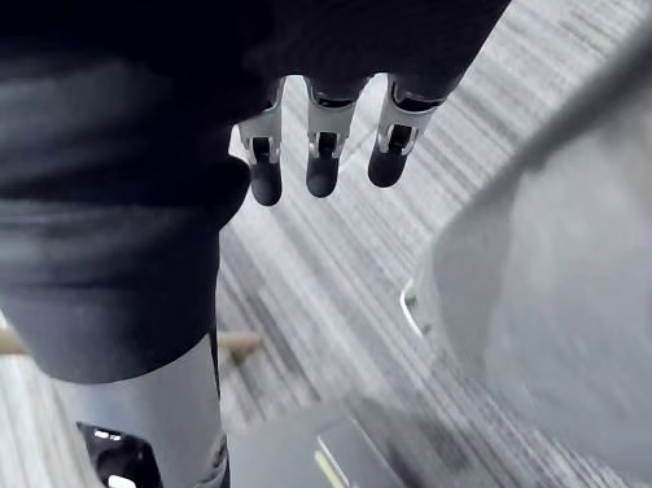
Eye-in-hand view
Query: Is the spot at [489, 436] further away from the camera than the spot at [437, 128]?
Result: no
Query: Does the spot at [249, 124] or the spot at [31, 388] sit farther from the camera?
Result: the spot at [31, 388]
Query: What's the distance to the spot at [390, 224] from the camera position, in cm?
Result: about 54.5 cm
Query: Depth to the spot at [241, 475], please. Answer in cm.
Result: about 32.7 cm
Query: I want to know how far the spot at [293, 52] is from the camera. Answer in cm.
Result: about 6.7 cm
